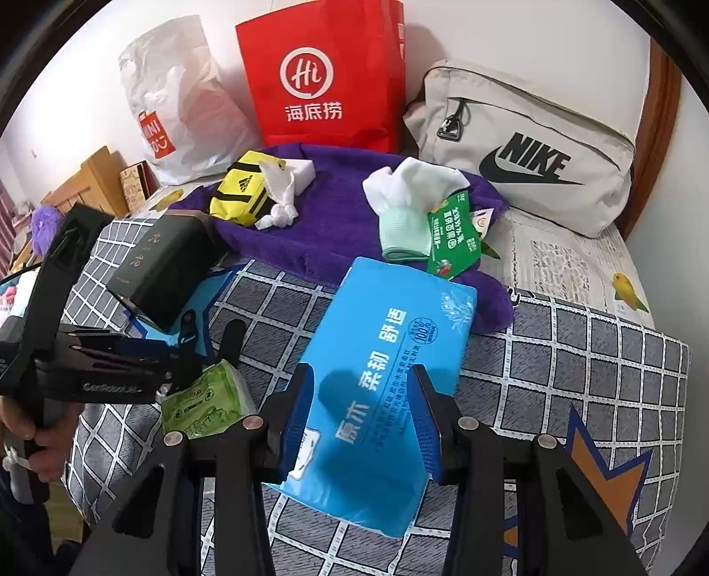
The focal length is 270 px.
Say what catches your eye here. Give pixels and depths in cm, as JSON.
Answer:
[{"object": "tissue pack", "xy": [380, 377], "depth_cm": 13.4}, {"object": "bedspread", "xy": [576, 354], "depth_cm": 17.8}, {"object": "small packet", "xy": [199, 398], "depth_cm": 15.8}, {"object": "towel", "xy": [336, 212], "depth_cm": 30.3}]

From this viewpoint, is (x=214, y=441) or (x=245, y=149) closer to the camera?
(x=214, y=441)

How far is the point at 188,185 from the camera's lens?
1.362 ft

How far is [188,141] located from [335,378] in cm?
44.9

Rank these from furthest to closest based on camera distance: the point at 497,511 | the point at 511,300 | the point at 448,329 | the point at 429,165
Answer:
the point at 429,165 → the point at 511,300 → the point at 448,329 → the point at 497,511

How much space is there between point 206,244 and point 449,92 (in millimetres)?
354

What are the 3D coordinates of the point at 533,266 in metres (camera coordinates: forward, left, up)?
(0.252, -0.189, 0.039)

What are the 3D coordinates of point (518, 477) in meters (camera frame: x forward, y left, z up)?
(0.061, -0.049, -0.055)

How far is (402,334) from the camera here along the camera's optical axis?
147 mm

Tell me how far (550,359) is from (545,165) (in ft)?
0.78

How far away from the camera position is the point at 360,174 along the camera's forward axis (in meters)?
0.35

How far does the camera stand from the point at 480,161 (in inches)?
11.19

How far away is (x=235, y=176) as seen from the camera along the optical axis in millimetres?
297

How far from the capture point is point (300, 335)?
220 millimetres

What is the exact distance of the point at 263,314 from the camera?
0.23 meters

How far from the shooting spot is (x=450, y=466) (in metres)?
0.06

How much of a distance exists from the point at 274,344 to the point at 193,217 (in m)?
0.16

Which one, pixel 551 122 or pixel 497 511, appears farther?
pixel 551 122
